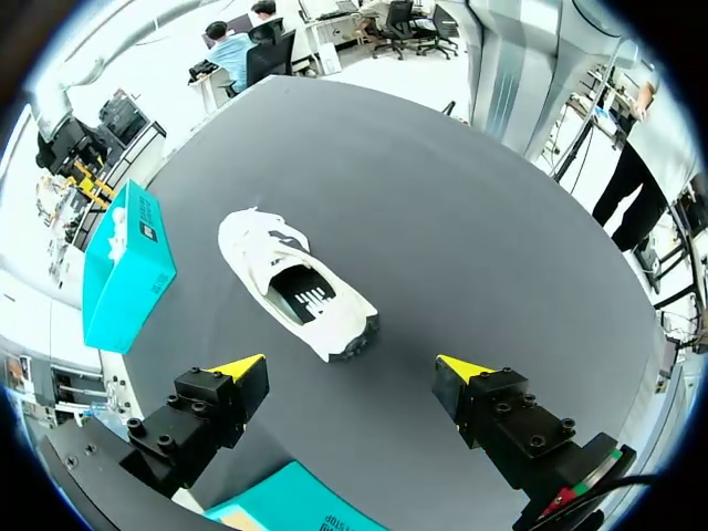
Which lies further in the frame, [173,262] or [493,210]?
[173,262]

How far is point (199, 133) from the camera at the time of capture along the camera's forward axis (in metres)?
0.623

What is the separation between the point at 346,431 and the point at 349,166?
1.374ft

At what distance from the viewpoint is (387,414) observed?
247mm

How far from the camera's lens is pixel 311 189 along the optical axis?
1.273 ft

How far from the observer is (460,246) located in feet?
1.000

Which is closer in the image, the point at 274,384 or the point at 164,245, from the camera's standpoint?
the point at 274,384

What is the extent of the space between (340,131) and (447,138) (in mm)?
225

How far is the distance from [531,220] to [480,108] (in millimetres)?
560

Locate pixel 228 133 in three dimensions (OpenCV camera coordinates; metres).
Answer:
(-0.378, -0.422, 0.551)

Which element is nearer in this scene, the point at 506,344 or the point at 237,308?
the point at 506,344

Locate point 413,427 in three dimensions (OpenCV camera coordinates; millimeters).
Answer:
(75, 193, 235)

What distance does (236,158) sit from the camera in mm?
480

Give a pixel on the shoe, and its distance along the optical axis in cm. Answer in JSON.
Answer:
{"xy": [294, 282], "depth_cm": 29.3}

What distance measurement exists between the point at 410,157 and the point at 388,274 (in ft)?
0.744

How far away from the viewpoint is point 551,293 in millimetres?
252

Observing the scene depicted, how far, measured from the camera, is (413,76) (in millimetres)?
1802

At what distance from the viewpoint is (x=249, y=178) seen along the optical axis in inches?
17.16
